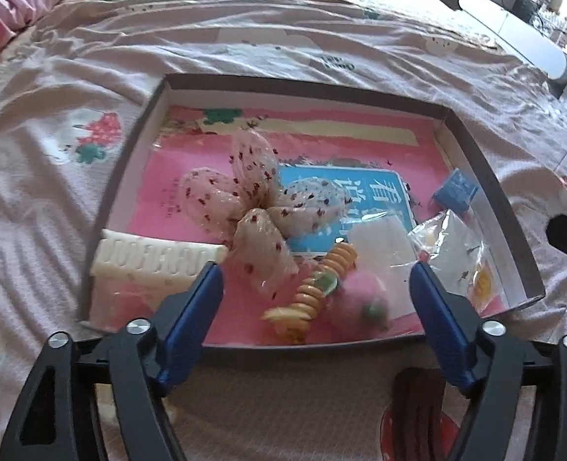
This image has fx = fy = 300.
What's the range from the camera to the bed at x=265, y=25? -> From the lens, the bed at x=265, y=25 is about 14.8 inches away.
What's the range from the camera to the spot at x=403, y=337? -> From the lens, the spot at x=403, y=337 is about 5.5 inches away.
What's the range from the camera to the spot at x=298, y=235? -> From the lens, the spot at x=298, y=235 is about 7.4 inches away.
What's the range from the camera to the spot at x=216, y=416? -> From the lens, the spot at x=216, y=416 is about 5.3 inches away.
